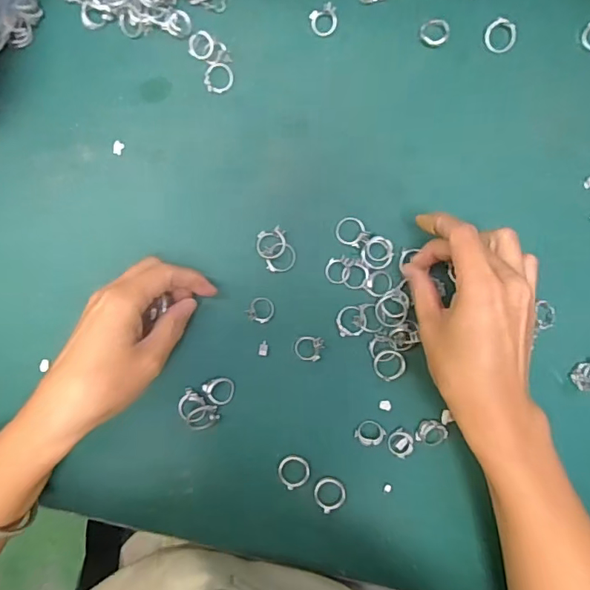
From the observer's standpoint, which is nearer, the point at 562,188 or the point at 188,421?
the point at 188,421

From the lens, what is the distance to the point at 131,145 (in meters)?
0.354

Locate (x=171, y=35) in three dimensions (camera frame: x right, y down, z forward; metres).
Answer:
(-0.091, -0.188, 0.356)

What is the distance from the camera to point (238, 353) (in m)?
0.351

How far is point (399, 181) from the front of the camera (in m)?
0.373

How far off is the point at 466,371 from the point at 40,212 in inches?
12.19

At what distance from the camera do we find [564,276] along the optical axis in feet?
1.251

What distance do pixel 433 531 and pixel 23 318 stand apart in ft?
1.100

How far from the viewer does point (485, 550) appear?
355 millimetres

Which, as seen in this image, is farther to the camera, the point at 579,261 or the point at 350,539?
the point at 579,261

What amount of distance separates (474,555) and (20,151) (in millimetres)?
440

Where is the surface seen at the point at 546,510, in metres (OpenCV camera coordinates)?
(0.139, 0.120, 0.280)

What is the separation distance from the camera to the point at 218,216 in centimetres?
35.6

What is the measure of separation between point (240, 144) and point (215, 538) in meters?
0.284

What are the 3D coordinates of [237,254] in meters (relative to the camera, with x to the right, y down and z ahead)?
(-0.042, -0.030, 0.355)

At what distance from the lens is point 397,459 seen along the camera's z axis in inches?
13.92

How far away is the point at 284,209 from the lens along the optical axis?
0.359 metres

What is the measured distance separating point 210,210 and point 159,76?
4.14 inches

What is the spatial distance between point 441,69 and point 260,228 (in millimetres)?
180

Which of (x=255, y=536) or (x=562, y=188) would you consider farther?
(x=562, y=188)

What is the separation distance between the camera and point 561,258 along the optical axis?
1.251 ft
